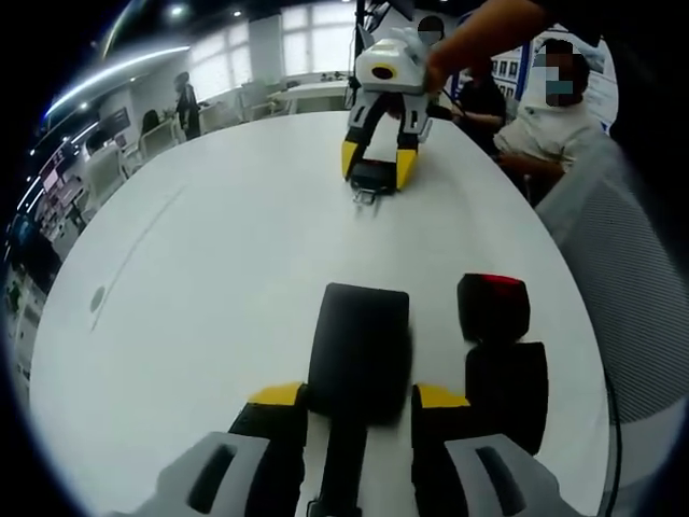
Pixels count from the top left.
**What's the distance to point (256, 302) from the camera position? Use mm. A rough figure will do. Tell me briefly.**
The distance between the lens and point (256, 302) is 162 mm.

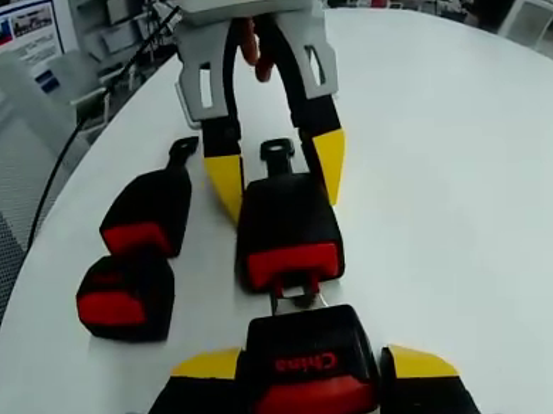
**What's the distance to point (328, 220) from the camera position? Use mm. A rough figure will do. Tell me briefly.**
The distance between the lens and point (328, 220) is 142 mm.

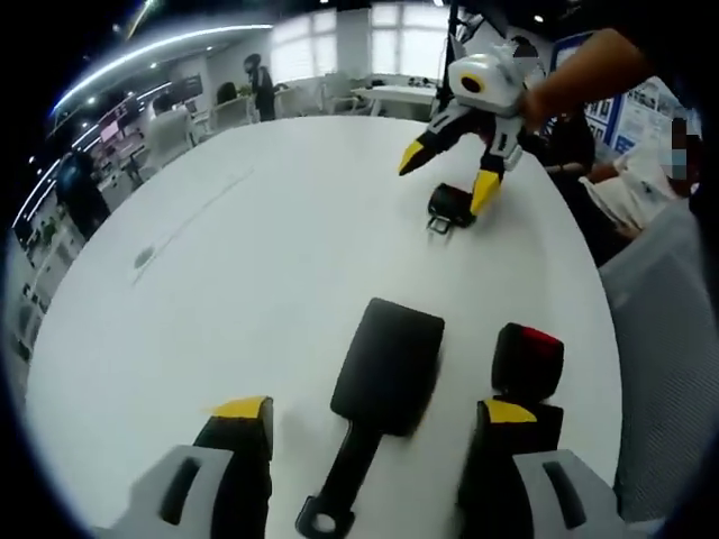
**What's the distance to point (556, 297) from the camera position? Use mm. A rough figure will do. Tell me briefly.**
The distance between the lens and point (556, 297) is 192 mm.

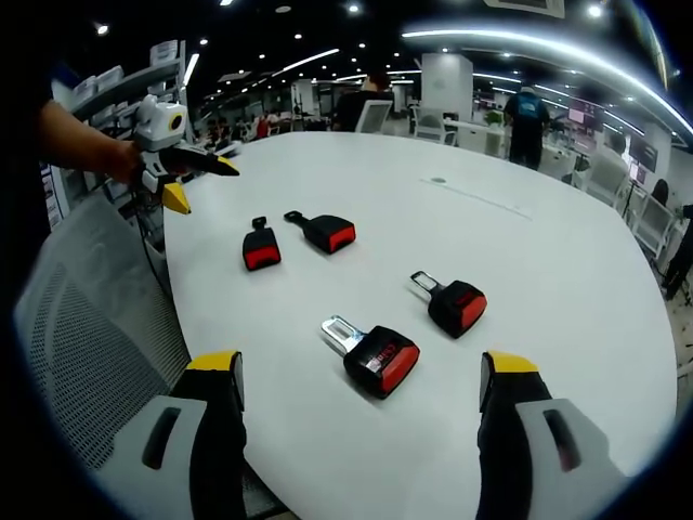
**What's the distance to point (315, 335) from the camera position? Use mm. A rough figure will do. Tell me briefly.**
The distance between the lens and point (315, 335) is 209 mm.

